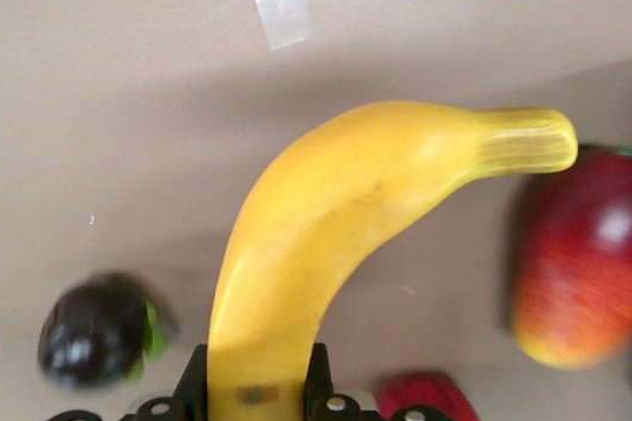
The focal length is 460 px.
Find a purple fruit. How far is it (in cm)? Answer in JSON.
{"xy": [97, 328], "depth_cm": 24.4}
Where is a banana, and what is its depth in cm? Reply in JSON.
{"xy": [321, 216], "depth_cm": 12.5}
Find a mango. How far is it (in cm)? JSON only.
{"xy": [585, 264], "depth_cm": 20.7}
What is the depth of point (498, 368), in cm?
29.5
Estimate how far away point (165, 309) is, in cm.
29.3
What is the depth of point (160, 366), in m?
0.310
